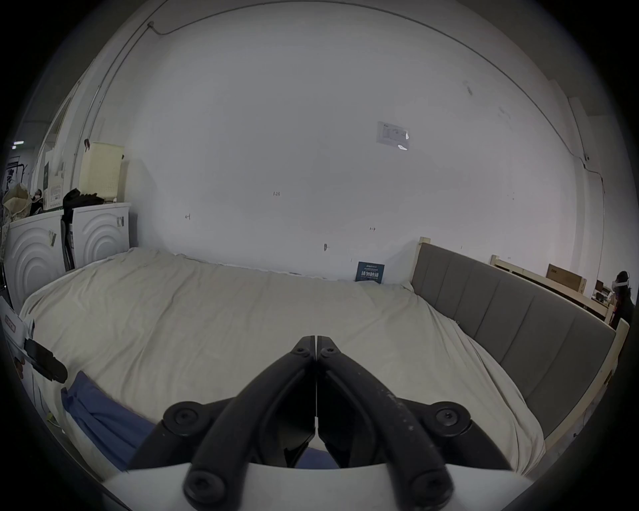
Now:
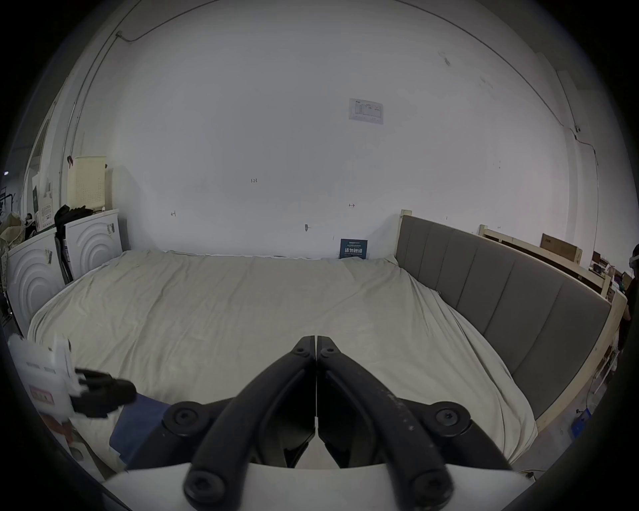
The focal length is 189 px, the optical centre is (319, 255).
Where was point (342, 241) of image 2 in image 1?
[360, 263]
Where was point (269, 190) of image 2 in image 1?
[291, 205]
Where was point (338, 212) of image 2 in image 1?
[358, 235]
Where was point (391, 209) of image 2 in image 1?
[409, 235]
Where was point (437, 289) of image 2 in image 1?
[455, 319]
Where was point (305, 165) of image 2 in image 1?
[330, 184]
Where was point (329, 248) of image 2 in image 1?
[346, 270]
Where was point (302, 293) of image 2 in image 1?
[323, 316]
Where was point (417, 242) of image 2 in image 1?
[436, 270]
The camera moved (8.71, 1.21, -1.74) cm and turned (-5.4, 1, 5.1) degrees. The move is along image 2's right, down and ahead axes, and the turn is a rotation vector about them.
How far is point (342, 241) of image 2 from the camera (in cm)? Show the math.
Match in image 1: (360, 263)
Lens distortion: small
Without the rotation = (360, 263) rotated by (5.4, -1, -5.1) degrees = (356, 242)
Disparity in x = 356 - 342 = 14 px
Pixels from centre = 356 - 319 = 37 px
Depth = (focal length * move right - pixels from centre * move ahead) / disparity = (189 * 8.71 - 37 * (-1.74)) / 14 = (1646.19 - (-64.38)) / 14 = 1710.57 / 14 = 122.2 cm
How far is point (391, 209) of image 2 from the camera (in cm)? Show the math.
Match in image 1: (409, 235)
Lens distortion: too large to triangulate
Estimated depth ≈ 115.9 cm
